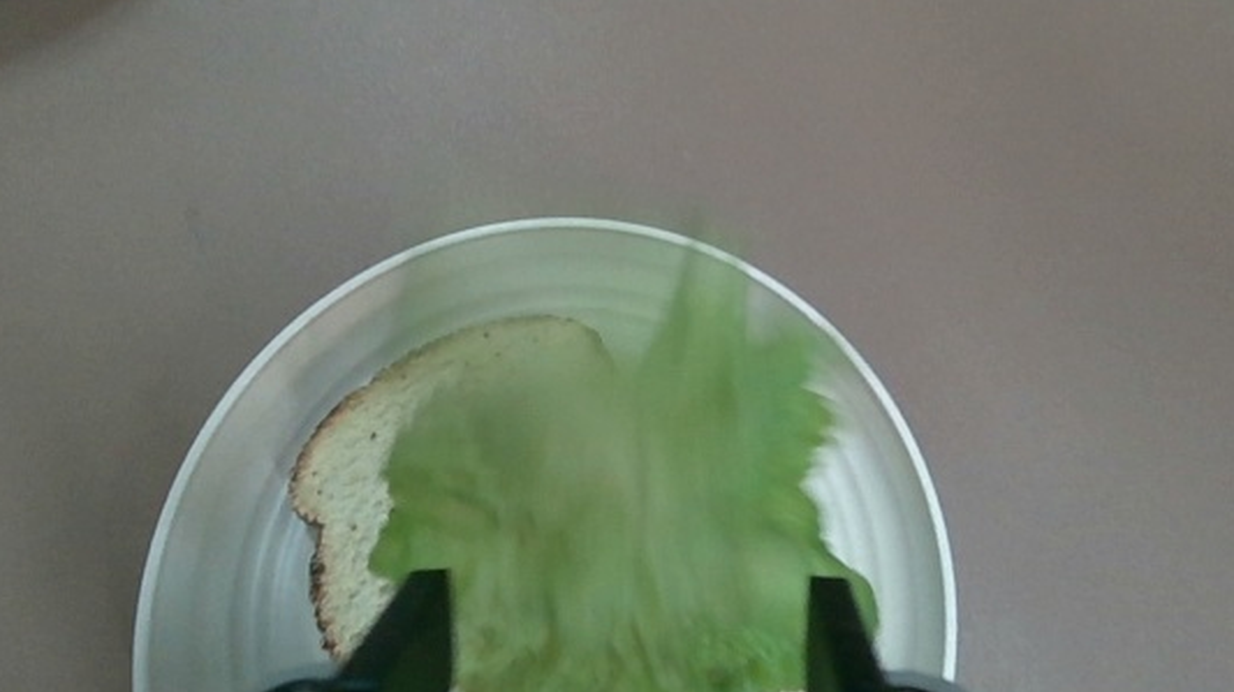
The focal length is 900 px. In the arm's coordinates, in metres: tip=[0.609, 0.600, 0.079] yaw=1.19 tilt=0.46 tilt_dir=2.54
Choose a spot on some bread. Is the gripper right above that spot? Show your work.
Bread: at (346, 470)
Going straight down, the gripper lands at: (629, 617)
Offset right in the image ≈ -0.071 m
Offset up in the image ≈ 0.036 m
Image right, in the arm's axes = (cos(yaw), sin(yaw)) = (cos(1.19), sin(1.19)) = (0.372, 0.928)
Image up, in the arm's axes = (-sin(yaw), cos(yaw)) = (-0.928, 0.372)
Move = offset right · image right + offset up · image up = -0.071 · (0.372, 0.928) + 0.036 · (-0.928, 0.372) = (-0.060, -0.052) m
New position = tip + move = (0.609, 0.600) + (-0.060, -0.052) = (0.549, 0.548) m
Length of the move = √((-0.060)² + (-0.052)²) = 0.079 m
Lined up (within 0.02 m)? 0.079 ≥ 0.02, so no
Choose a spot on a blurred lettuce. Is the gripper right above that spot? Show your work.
Blurred lettuce: at (619, 521)
Going straight down, the gripper lands at: (629, 617)
Offset right in the image ≈ -0.002 m
Offset up in the image ≈ 0.019 m
Image right, in the arm's axes = (cos(yaw), sin(yaw)) = (cos(1.19), sin(1.19)) = (0.372, 0.928)
Image up, in the arm's axes = (-sin(yaw), cos(yaw)) = (-0.928, 0.372)
Move = offset right · image right + offset up · image up = -0.002 · (0.372, 0.928) + 0.019 · (-0.928, 0.372) = (-0.018, 0.005) m
New position = tip + move = (0.609, 0.600) + (-0.018, 0.005) = (0.591, 0.605) m
Length of the move = √((-0.018)² + 0.005²) = 0.019 m
Lined up (within 0.02 m)? 0.019 < 0.02, so yes
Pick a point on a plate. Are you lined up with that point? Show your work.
Plate: at (200, 521)
Going straight down, the gripper lands at: (629, 617)
Offset right in the image ≈ -0.104 m
Offset up in the image ≈ 0.023 m
Image right, in the arm's axes = (cos(yaw), sin(yaw)) = (cos(1.19), sin(1.19)) = (0.372, 0.928)
Image up, in the arm's axes = (-sin(yaw), cos(yaw)) = (-0.928, 0.372)
Move = offset right · image right + offset up · image up = -0.104 · (0.372, 0.928) + 0.023 · (-0.928, 0.372) = (-0.060, -0.088) m
New position = tip + move = (0.609, 0.600) + (-0.060, -0.088) = (0.549, 0.512) m
Length of the move = √((-0.060)² + (-0.088)²) = 0.107 m
Lined up (within 0.02 m)? 0.107 ≥ 0.02, so no
